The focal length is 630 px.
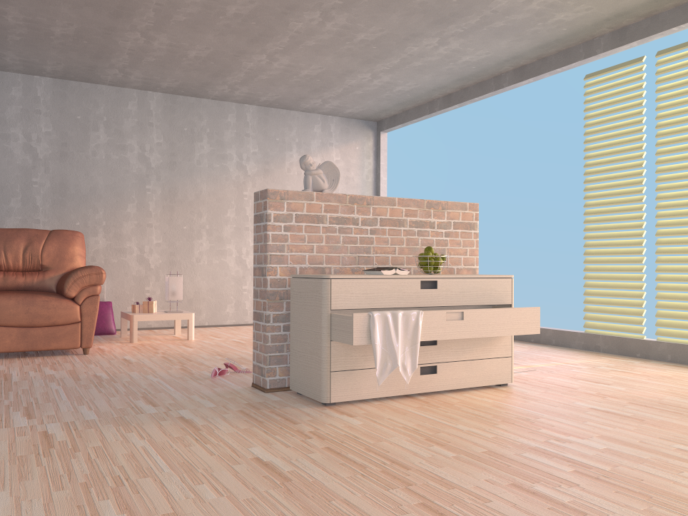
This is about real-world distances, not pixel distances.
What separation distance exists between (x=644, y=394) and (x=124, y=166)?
17.1 ft

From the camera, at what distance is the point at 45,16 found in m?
4.63

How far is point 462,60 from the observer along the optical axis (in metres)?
5.54

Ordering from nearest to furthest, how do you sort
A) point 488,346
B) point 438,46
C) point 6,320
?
point 488,346 → point 6,320 → point 438,46

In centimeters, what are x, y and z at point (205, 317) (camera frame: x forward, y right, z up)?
(684, -149, -64)

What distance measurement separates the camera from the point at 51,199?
6.13 metres

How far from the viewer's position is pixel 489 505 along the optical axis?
1.72 metres

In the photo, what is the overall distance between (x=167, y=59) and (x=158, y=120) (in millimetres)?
1156

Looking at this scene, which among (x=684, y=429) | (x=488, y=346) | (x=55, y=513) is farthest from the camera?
(x=488, y=346)

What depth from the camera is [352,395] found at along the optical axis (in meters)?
2.99

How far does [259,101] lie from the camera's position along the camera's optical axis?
6.97 meters

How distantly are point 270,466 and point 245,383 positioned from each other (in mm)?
1503

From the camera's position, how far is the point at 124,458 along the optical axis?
2.13m

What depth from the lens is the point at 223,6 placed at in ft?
14.6

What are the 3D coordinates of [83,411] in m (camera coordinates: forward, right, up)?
(2.83, -1.16, -0.69)

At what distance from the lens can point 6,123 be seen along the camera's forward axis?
5.96 metres

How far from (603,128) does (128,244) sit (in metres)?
4.57

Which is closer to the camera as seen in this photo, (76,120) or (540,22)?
(540,22)

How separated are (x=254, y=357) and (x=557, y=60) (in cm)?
370

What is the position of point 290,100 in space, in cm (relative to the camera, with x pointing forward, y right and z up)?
(693, -59, 172)

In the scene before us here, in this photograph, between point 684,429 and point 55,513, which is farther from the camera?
point 684,429

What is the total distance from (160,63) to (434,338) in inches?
158
